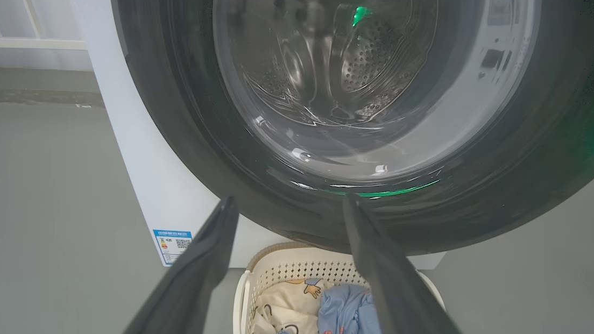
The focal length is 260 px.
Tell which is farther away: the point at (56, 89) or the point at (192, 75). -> The point at (56, 89)
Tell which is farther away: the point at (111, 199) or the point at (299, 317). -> The point at (111, 199)
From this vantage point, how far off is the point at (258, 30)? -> 0.312 metres
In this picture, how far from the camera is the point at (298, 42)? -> 0.334 metres
